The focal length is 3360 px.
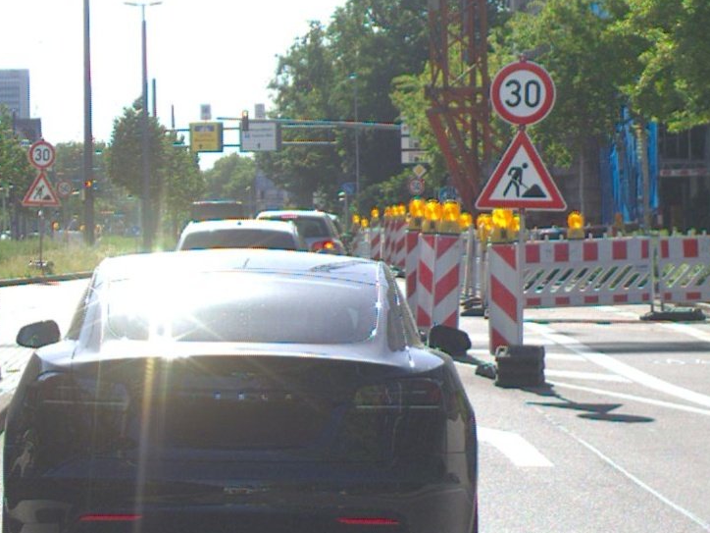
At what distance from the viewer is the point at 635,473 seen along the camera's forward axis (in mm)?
21526

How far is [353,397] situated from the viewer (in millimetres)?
12874

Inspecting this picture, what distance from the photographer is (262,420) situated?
42.8 feet

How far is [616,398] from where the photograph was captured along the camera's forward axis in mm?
29289

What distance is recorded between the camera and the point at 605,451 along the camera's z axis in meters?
23.2

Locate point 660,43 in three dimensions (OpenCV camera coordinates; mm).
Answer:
(5501, -3979, 60745)

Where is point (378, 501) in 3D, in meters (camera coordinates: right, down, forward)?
(0.09, 0.90, 12.96)

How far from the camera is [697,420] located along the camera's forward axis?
26787 millimetres

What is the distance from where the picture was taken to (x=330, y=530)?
42.4ft

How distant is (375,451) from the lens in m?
13.0

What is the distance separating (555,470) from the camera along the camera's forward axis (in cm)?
2164

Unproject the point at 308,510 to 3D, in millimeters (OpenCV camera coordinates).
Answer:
(-178, 927, 12818)

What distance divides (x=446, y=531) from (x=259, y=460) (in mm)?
800
